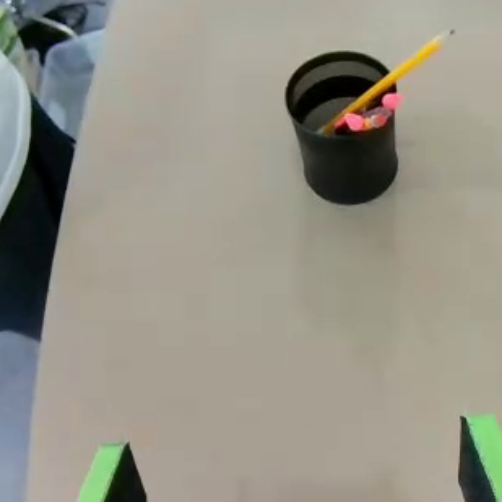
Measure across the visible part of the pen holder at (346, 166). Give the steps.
True size ≈ 12.5 cm
Edge pixels: (332, 52), (353, 203)
Size in pixels = √((353 - 332)² + (203 - 52)²) = 152 px
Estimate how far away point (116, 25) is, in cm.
63.2
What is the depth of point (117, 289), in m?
0.506
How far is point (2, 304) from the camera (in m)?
0.718
